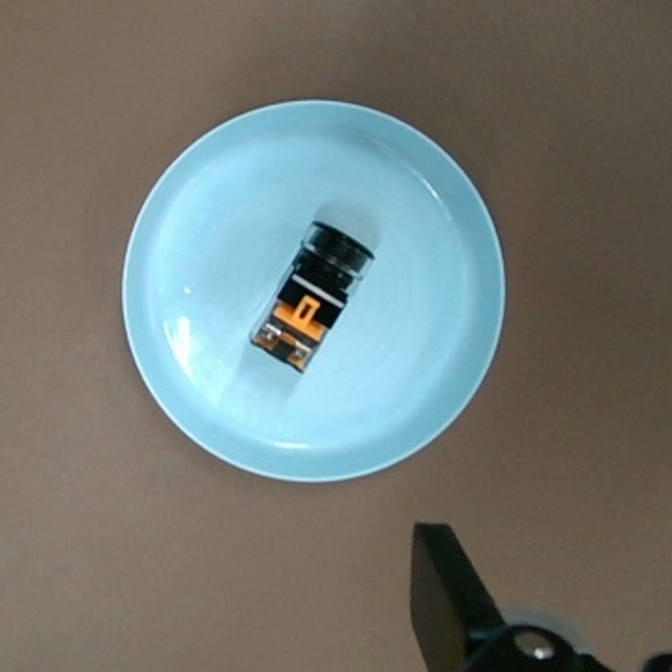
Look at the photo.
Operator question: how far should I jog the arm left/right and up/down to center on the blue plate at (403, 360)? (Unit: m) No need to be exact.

Just 0.09 m right and 0.01 m up.

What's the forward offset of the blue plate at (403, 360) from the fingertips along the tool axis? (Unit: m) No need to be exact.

About 0.20 m, forward only.

